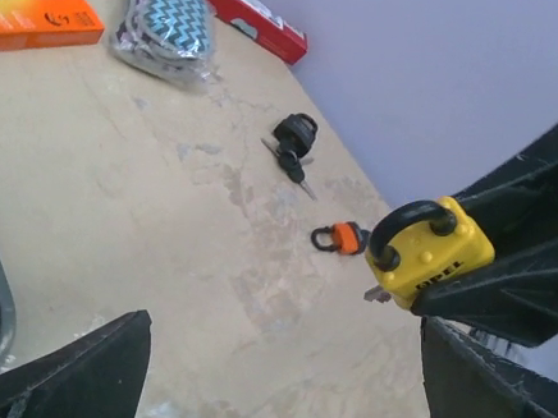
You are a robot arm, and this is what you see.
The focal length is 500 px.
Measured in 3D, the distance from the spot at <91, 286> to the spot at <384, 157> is 56.7 centimeters.
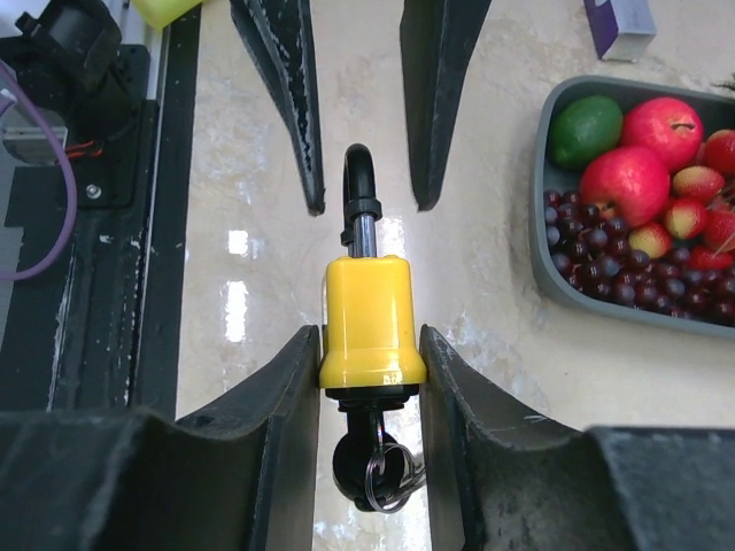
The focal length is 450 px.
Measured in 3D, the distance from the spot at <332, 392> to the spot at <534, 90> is 52.5 centimeters.
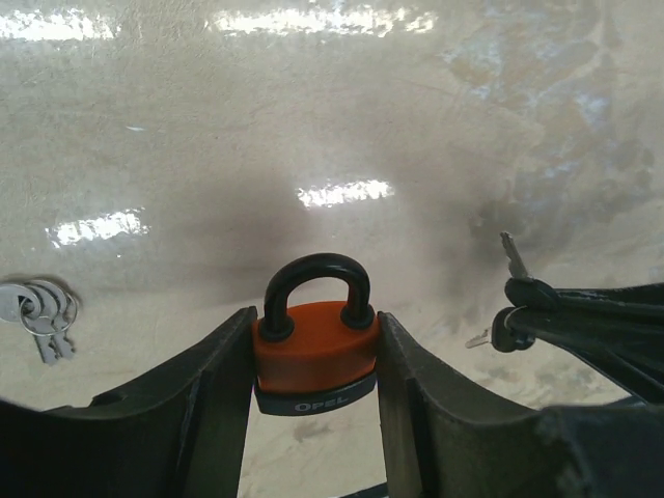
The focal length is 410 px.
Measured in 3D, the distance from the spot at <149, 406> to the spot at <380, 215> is 14.7 centimeters.
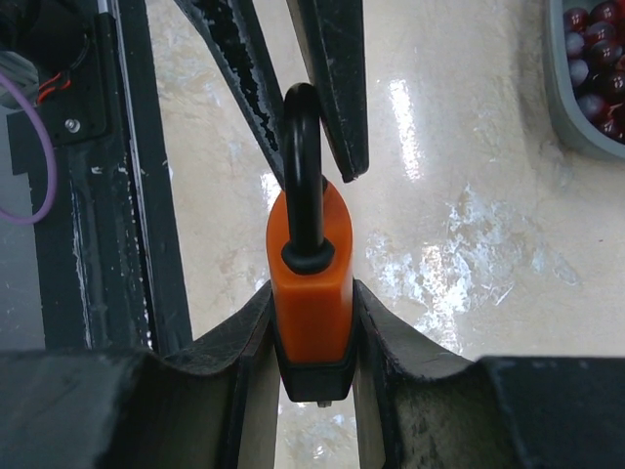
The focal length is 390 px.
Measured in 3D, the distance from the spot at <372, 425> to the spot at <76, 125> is 42.4 centimeters.
